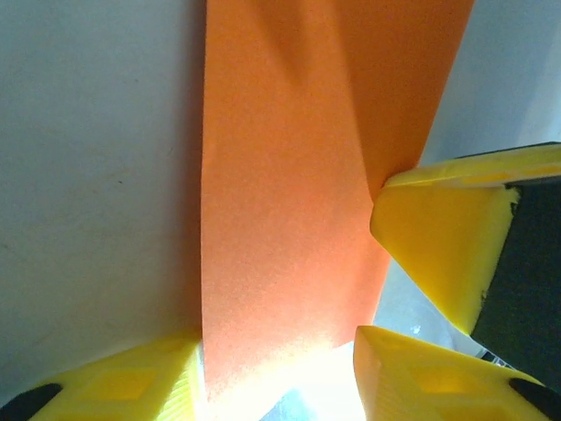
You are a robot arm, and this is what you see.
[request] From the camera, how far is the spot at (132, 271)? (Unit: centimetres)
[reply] 7.5 cm.
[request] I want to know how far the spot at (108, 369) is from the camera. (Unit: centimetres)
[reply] 7.0 cm.
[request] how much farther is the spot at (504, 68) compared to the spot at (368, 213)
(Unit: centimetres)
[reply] 3.3 cm.
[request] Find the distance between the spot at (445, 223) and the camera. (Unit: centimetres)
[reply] 8.3 cm.
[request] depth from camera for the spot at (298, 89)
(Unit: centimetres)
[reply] 8.6 cm.
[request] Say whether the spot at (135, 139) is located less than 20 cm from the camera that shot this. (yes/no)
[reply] Yes.
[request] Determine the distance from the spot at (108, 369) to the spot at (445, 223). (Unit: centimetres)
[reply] 7.8 cm.
